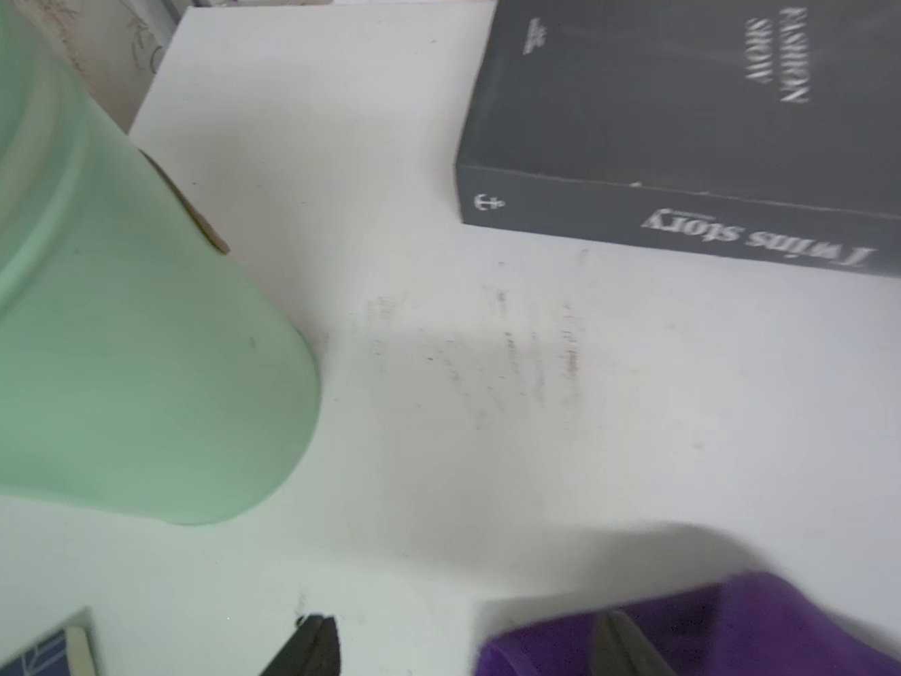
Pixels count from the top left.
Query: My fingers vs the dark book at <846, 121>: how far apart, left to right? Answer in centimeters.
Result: 17.0 centimeters right
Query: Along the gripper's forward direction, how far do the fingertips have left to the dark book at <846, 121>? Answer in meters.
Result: ~0.169 meters
